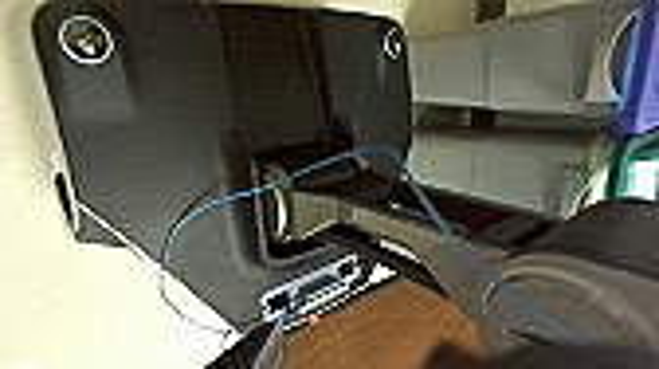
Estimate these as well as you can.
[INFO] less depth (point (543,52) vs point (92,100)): Point (92,100)
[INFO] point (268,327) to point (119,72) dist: 464 mm
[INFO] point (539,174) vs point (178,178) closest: Point (178,178)
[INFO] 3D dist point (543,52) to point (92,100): 874 mm
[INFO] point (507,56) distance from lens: 859 mm
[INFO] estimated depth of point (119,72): 462 mm
